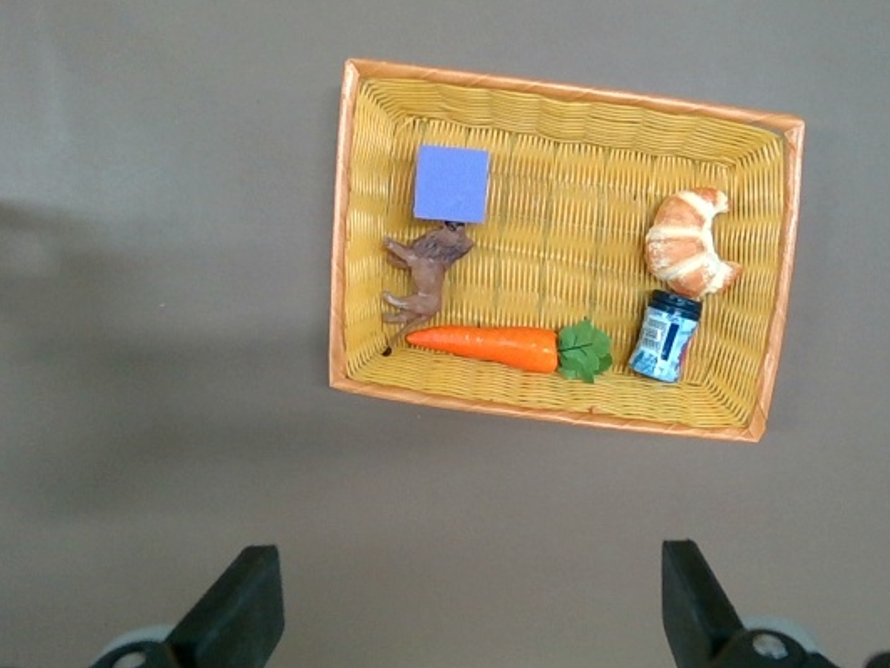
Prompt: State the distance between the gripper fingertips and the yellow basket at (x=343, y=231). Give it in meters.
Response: about 0.422 m

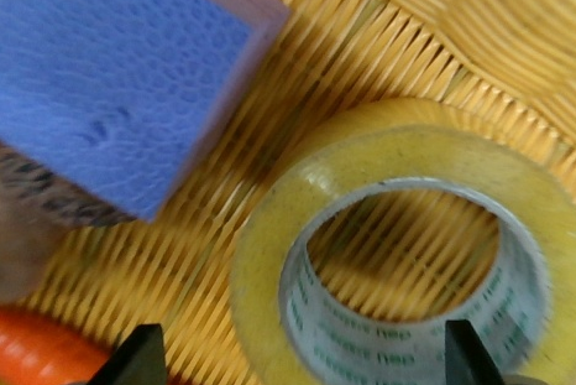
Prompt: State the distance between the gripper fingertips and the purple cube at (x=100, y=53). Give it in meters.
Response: about 0.109 m

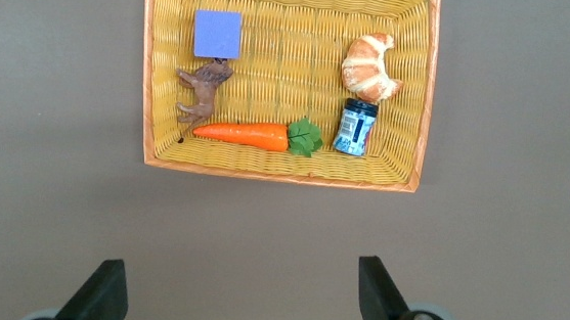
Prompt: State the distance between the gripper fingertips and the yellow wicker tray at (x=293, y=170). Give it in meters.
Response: about 0.406 m

